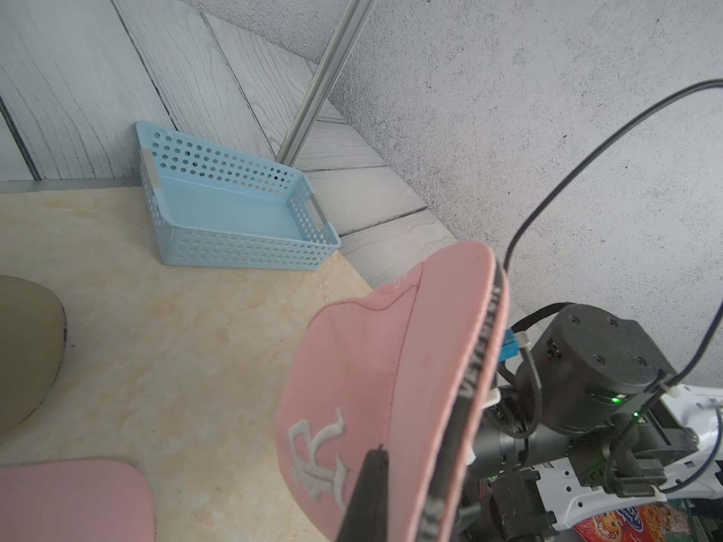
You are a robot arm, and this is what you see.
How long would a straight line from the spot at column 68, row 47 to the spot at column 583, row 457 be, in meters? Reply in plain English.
The distance separating the spot at column 68, row 47 and the spot at column 583, row 457 is roughly 0.645 m.
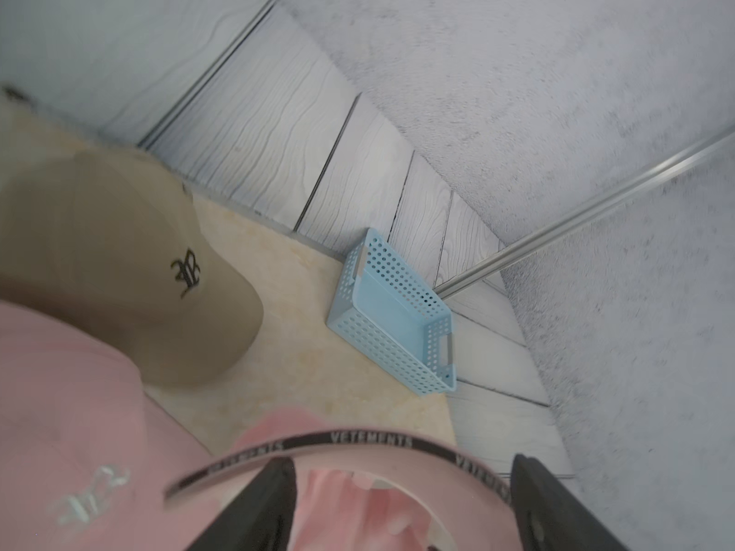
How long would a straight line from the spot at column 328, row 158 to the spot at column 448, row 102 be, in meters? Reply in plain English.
The distance separating the spot at column 328, row 158 and the spot at column 448, row 102 is roughly 0.196 m.
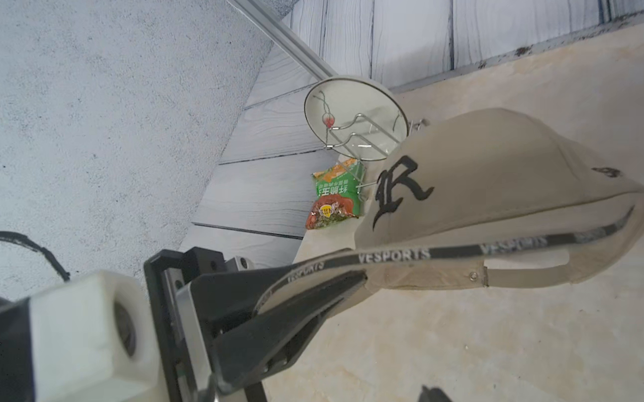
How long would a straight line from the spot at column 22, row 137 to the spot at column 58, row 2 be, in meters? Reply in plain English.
The distance separating the spot at column 22, row 137 and the spot at column 58, row 2 is roughly 0.209 m.
